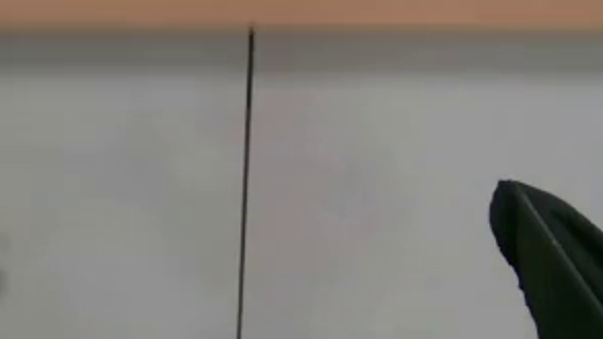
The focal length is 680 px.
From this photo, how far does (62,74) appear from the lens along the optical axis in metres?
0.317

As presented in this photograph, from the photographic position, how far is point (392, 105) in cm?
35.6

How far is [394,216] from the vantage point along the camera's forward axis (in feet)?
1.308

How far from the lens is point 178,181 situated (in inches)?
14.32

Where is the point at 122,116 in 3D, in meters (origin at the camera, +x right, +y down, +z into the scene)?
(-0.091, -0.028, 0.335)

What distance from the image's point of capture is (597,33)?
0.353m

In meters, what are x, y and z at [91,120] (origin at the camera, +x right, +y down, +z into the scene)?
(-0.107, -0.026, 0.334)

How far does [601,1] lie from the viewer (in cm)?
31.3

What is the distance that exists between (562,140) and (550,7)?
99 mm

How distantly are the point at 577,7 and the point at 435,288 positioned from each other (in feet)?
0.636

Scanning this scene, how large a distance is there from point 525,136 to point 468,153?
0.030 metres

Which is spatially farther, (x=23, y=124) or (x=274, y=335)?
(x=274, y=335)

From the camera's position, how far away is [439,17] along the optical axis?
306 millimetres

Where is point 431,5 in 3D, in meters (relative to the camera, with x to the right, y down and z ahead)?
(0.053, -0.070, 0.303)

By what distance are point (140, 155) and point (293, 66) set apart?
9.2 cm

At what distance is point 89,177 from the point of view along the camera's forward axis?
1.160 ft

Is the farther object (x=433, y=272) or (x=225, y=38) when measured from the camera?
(x=433, y=272)

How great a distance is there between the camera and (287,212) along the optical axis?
1.267ft

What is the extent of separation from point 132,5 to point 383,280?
23.4cm
